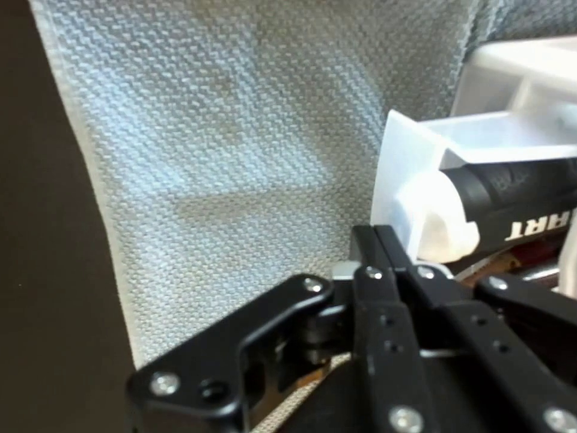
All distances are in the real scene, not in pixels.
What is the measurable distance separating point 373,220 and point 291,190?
0.212ft

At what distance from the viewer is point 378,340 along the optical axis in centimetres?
9.1

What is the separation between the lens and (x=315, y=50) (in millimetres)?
215

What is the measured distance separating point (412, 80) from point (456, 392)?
0.18 meters

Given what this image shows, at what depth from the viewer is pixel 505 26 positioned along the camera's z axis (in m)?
0.22

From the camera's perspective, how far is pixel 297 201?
251mm

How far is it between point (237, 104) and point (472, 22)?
122mm

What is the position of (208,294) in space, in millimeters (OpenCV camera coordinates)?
(-49, 48, 270)

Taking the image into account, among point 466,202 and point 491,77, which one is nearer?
point 466,202

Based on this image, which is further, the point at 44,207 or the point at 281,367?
the point at 44,207

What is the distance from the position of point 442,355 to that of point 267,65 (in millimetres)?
166

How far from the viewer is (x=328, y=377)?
9.0 cm

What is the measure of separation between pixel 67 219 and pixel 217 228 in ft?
0.26

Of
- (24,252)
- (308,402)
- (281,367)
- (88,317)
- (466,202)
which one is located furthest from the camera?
(88,317)

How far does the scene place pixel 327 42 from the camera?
21.4 cm

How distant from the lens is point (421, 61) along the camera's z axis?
224 mm

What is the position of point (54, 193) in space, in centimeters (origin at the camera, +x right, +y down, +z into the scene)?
(-12.0, -1.2, 23.0)

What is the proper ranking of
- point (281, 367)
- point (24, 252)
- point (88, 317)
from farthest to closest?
point (88, 317) > point (24, 252) > point (281, 367)

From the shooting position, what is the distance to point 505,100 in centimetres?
20.4

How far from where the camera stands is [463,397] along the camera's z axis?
0.274ft

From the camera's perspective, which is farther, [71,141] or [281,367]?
[71,141]

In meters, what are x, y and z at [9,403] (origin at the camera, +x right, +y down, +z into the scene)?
(-0.179, 0.120, 0.287)

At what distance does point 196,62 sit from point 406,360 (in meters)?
0.17
